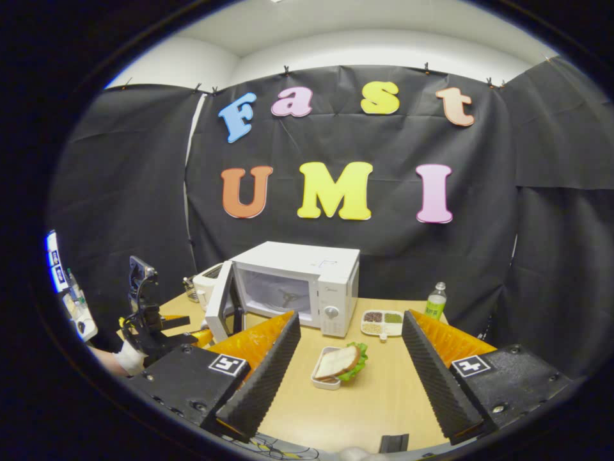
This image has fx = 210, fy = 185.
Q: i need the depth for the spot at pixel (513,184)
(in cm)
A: 58.1cm
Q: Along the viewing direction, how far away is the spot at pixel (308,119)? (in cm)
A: 94.5cm
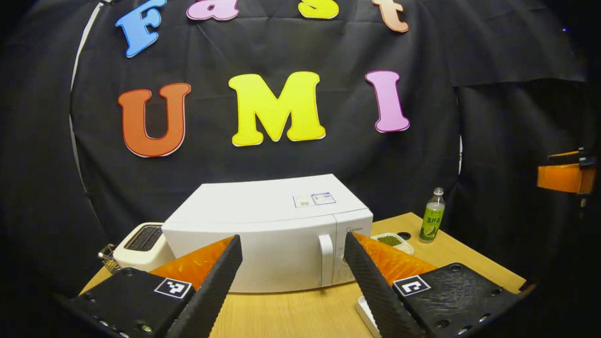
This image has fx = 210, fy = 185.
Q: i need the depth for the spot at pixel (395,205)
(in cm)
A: 88.3cm
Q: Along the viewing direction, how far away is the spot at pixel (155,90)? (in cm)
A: 59.6cm
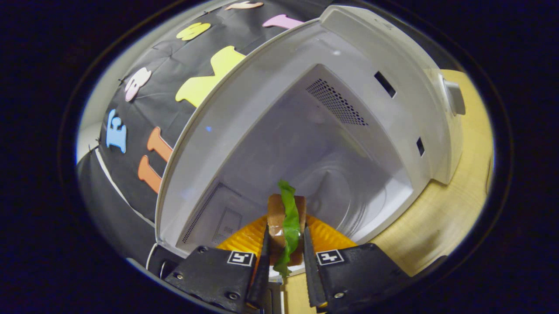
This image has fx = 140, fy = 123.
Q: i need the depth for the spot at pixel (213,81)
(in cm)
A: 43.8cm
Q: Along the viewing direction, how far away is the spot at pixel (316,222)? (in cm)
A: 11.3cm
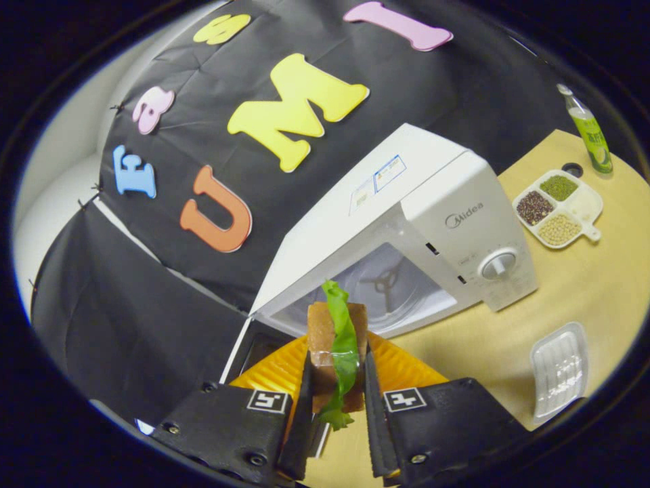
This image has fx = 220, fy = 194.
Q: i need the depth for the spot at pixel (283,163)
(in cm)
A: 61.8cm
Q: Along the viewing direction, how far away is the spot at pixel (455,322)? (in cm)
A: 30.3cm
